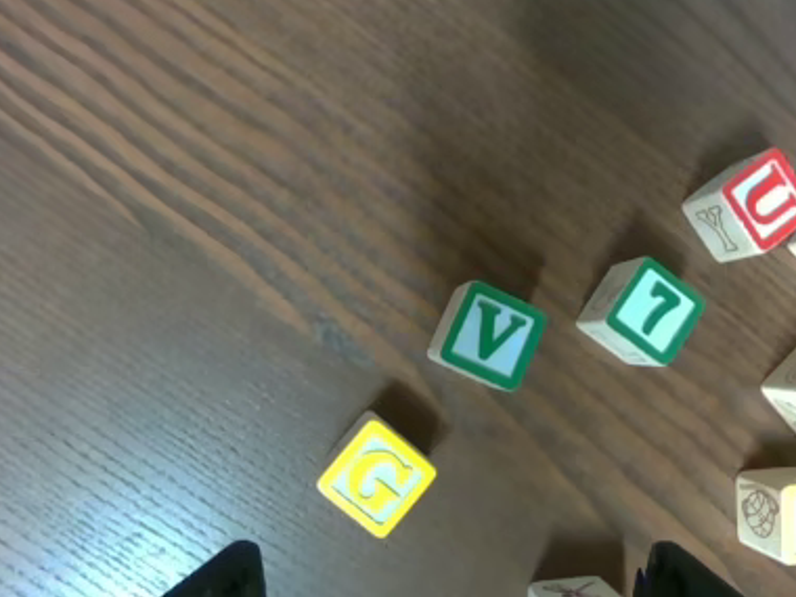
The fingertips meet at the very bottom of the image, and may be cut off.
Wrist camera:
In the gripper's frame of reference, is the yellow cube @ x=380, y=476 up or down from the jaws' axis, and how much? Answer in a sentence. The gripper's vertical error to the yellow cube @ x=380, y=476, expressed in its own frame, is 69 millimetres down.
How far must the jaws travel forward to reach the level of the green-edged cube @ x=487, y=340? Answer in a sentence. The remaining forward travel before the fingers are even with the green-edged cube @ x=487, y=340 is 141 millimetres.
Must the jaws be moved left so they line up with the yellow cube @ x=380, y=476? yes
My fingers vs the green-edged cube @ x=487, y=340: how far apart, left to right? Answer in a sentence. The off-center distance of the green-edged cube @ x=487, y=340 from the gripper centerline is 14 millimetres to the right.
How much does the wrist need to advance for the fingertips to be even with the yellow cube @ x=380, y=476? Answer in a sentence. The approach-axis offset between the TCP and the yellow cube @ x=380, y=476 is 115 millimetres.
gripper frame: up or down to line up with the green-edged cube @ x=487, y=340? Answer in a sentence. To aim directly at the green-edged cube @ x=487, y=340, the end effector must shift, in its own frame, down.
